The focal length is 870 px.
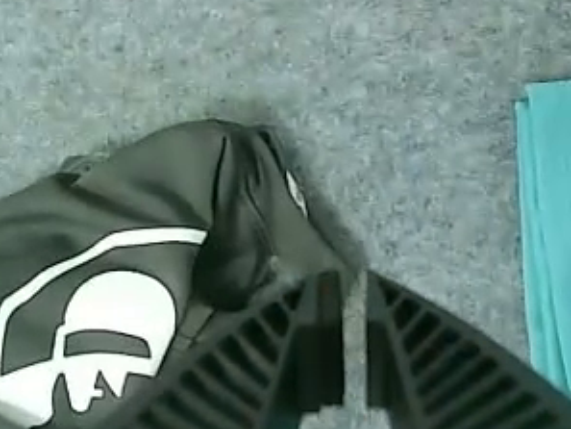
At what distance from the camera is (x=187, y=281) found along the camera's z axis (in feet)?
1.024

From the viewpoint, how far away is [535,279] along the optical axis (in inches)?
12.05

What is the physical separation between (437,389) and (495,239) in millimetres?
219

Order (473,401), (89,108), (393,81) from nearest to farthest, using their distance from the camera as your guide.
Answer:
(473,401) < (393,81) < (89,108)

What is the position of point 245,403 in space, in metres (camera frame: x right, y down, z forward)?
(-0.005, 0.022, 0.105)

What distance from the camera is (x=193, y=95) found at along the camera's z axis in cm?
36.1

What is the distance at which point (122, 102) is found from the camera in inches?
14.56

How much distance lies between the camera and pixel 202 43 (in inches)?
14.30

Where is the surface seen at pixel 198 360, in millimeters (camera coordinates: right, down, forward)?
(-10, 18, 111)

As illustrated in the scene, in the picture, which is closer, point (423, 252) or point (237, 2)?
point (423, 252)

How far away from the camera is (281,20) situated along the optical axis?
354 mm

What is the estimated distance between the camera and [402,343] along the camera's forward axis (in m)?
0.114

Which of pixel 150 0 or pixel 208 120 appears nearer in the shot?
pixel 208 120

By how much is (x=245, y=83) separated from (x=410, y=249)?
0.097m

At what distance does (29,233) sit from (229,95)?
0.092 meters

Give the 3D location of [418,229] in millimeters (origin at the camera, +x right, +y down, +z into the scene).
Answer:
(50, 6, 323)

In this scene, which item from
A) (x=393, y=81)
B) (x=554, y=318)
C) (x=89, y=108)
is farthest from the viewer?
(x=89, y=108)

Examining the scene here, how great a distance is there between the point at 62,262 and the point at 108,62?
0.099 m

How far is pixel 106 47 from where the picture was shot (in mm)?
376

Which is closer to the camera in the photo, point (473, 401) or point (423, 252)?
point (473, 401)

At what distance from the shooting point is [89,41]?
1.245ft

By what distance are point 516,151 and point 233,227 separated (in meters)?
0.110

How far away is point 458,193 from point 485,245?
0.022 metres
